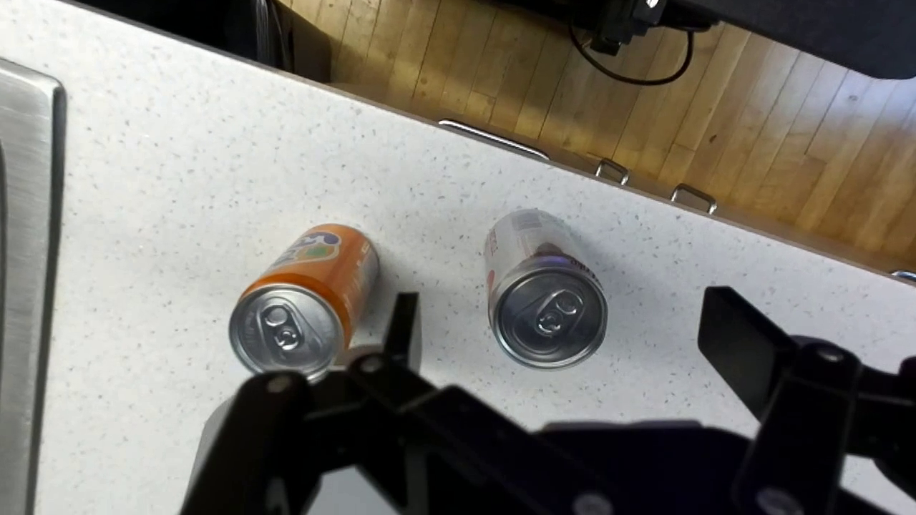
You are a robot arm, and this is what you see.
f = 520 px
Suppose you stand behind the camera facing the same way. Which shoulder, right or left, is the orange can at 297,312 closer to?
[a] right
[b] left
[b]
Looking from the camera, where would a wedge on the orange can at 297,312 stop it from drifting sideways into the silvery-white can at 545,294, left or right?
[a] left
[b] right
[b]
